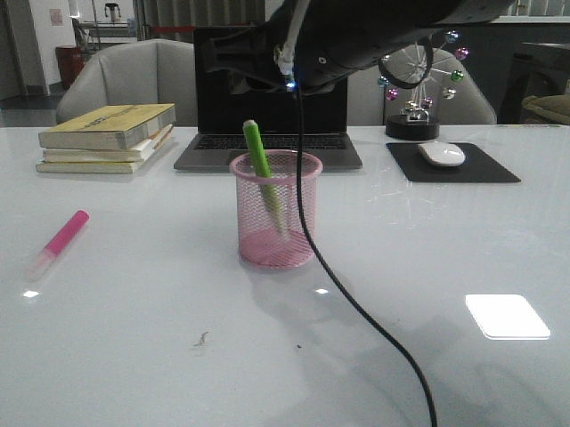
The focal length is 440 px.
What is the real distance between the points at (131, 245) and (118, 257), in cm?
2.6
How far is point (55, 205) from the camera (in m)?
0.591
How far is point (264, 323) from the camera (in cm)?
36.7
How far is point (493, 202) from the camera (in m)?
0.589
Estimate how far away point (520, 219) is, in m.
0.545
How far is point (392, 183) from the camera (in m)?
0.660
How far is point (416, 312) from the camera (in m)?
0.376
